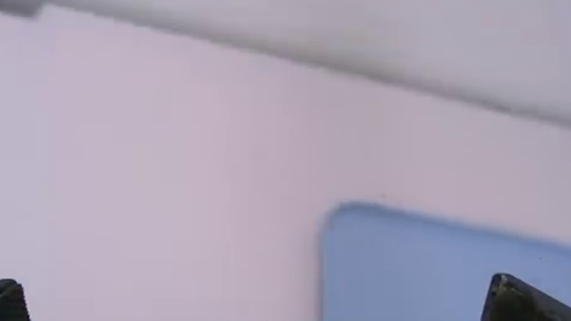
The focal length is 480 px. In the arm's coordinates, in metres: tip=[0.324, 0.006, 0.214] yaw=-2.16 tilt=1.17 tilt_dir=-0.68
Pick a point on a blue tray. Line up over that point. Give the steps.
Blue tray: at (405, 305)
Where the gripper would land: below the image
Gap right in the image ≈ 0.178 m
Gap up in the image ≈ 0.104 m
Image right, in the arm's axes = (cos(yaw), sin(yaw)) = (cos(-2.16), sin(-2.16)) = (-0.556, -0.831)
Image up, in the arm's axes = (-sin(yaw), cos(yaw)) = (0.831, -0.556)
Move = gap right × image right + gap up × image up = 0.178 × (-0.556, -0.831) + 0.104 × (0.831, -0.556) = (-0.013, -0.206) m
Target = tip + move = (0.324, 0.006) + (-0.013, -0.206) = (0.311, -0.200) m
Length of the move = √((-0.013)² + (-0.206)²) = 0.206 m
Lined up already (within 0.02 m)? 0.206 ≥ 0.02, so no
